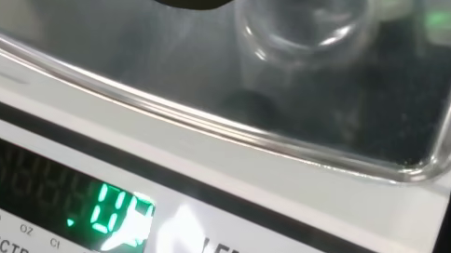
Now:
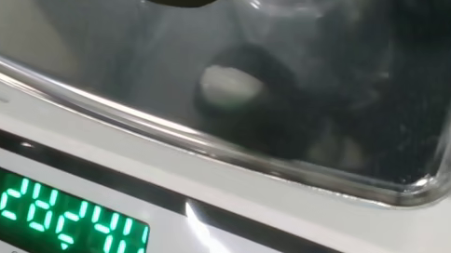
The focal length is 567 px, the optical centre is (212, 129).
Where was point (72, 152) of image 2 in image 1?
[85, 133]
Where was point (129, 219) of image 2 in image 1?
[134, 198]
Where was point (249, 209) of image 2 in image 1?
[248, 192]
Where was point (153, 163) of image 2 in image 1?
[161, 146]
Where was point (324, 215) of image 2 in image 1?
[316, 199]
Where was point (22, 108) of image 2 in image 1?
[41, 90]
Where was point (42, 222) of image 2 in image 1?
[52, 198]
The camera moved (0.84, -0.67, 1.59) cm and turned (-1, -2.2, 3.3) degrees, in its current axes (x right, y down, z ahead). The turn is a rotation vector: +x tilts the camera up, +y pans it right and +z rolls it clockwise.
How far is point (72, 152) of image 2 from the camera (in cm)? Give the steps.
Same point in image 1: (85, 133)
Lens distortion: small
Corrected for the turn = (85, 133) rotated by (1, 2.2, -3.3) degrees = (108, 130)
Disparity in x = 108 − 72 = 36 px
Pixels from centre = 108 − 212 = -104 px
Depth = (focal length × move right − pixels from centre × move ahead) / disparity = (567 × 0.84 − (-104) × 1.59) / 36 = (476.28 − (-165.36)) / 36 = 641.64 / 36 = 17.8 cm
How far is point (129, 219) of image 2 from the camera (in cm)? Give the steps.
Same point in image 1: (134, 198)
Lens distortion: small
Corrected for the turn = (134, 198) rotated by (1, 2.2, -3.3) degrees = (160, 191)
Disparity in x = 160 − 129 = 31 px
Pixels from centre = 160 − 212 = -52 px
Depth = (focal length × move right − pixels from centre × move ahead) / disparity = (567 × 0.84 − (-52) × 1.59) / 31 = (476.28 − (-82.68)) / 31 = 558.96 / 31 = 18.0 cm
